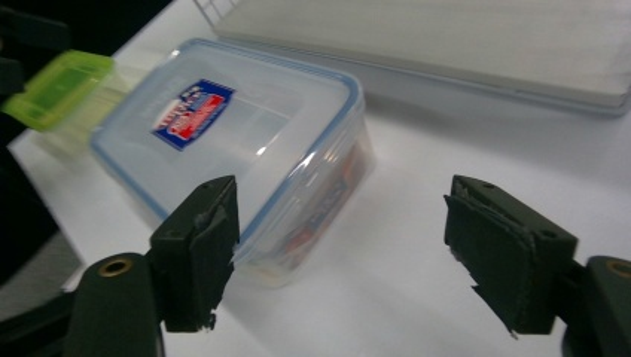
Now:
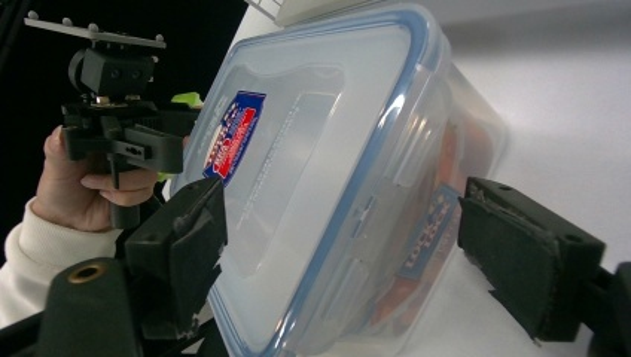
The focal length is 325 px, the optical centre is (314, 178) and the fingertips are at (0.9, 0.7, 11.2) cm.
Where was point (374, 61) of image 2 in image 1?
[325, 96]
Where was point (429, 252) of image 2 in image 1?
[323, 216]
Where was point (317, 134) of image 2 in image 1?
[278, 129]
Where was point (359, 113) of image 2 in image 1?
[309, 125]
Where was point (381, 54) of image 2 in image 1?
[330, 94]
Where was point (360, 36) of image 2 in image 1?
[317, 79]
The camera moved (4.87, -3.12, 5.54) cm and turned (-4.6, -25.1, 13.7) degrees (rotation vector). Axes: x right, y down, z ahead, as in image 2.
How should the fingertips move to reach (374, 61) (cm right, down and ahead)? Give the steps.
In image 1: (325, 96)
Lens distortion: small
Corrected for the turn = (325, 96) rotated by (4.6, 25.1, -13.7) degrees = (453, 38)
Parallax in x = 453 − 374 = 79 px
Pixels from centre = 453 − 314 = 139 px
Depth = (focal length × move right − pixels from centre × move ahead) / parallax = (325 × 4.87 − 139 × 5.54) / 79 = (1582.75 − 770.06) / 79 = 812.69 / 79 = 10.3 cm
Right of the camera = (x − centre x) × depth / focal length = (374 − 314) × 10.3 / 325 = 1.9 cm
Down from the camera = (y − centre y) × depth / focal length = (61 − 178) × 10.3 / 325 = -3.7 cm
Offset = (right, down, depth) − fingertips = (1.9, -3.7, 10.3) − (0.9, 0.7, 11.2) = (1.0, -4.4, -0.9) cm
Between the fingers? no
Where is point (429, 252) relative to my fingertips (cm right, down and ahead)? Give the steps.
In image 1: (323, 216)
Lens distortion: small
Corrected for the turn = (323, 216) rotated by (4.6, 25.1, -13.7) degrees = (482, 170)
Parallax in y = 170 − 252 = -82 px
Pixels from centre = 170 − 178 = -8 px
Depth = (focal length × move down − pixels from centre × move ahead) / parallax = (325 × (-3.12) − (-8) × 5.54) / (-82) = (-1014 − (-44.32)) / (-82) = -969.68 / (-82) = 11.8 cm
Right of the camera = (x − centre x) × depth / focal length = (429 − 314) × 11.8 / 325 = 4.2 cm
Down from the camera = (y − centre y) × depth / focal length = (252 − 178) × 11.8 / 325 = 2.7 cm
Offset = (right, down, depth) − fingertips = (4.2, 2.7, 11.8) − (0.9, 0.7, 11.2) = (3.3, 2.0, 0.6) cm
Between the fingers? no
